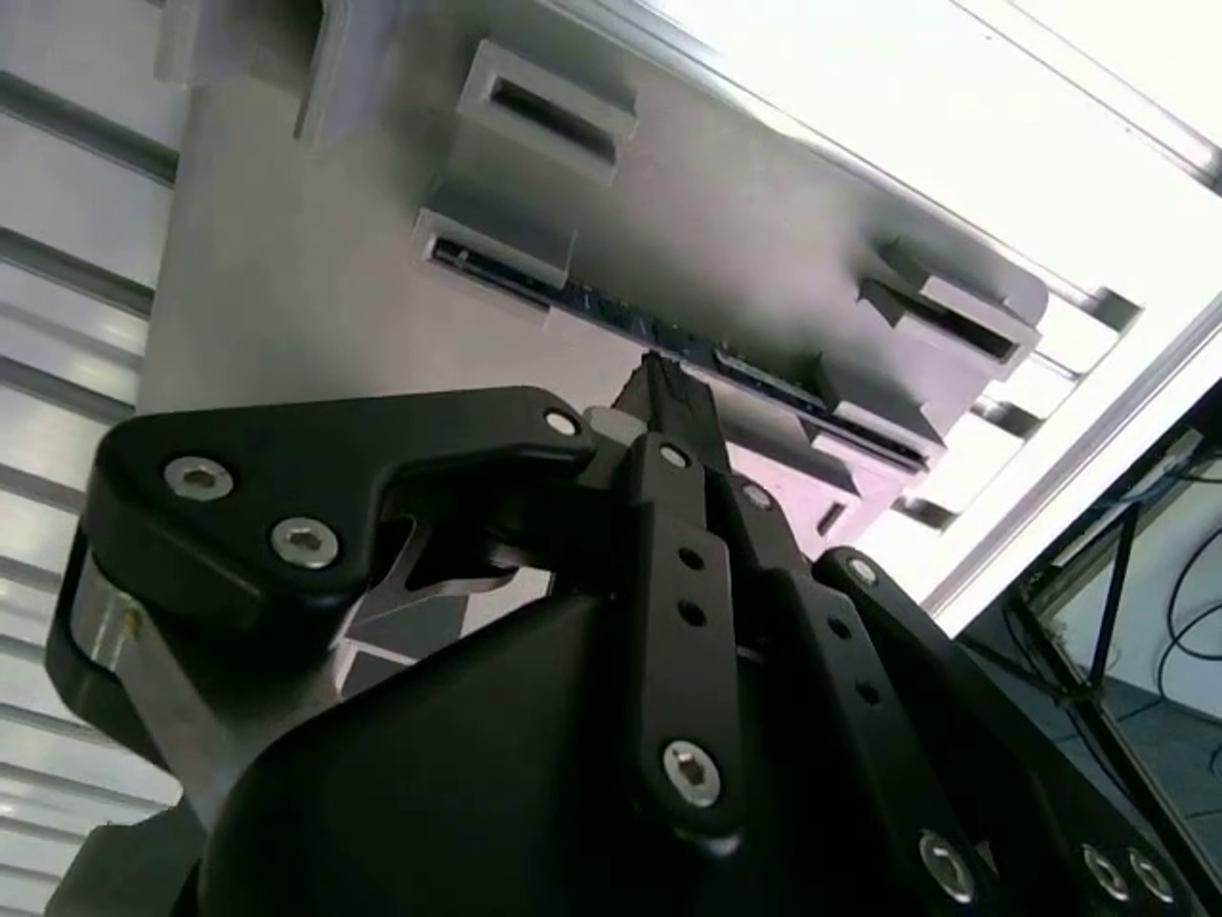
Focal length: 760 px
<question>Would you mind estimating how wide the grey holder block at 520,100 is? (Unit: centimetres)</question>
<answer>1.5 centimetres.</answer>
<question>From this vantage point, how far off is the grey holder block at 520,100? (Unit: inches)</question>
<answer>6.2 inches.</answer>
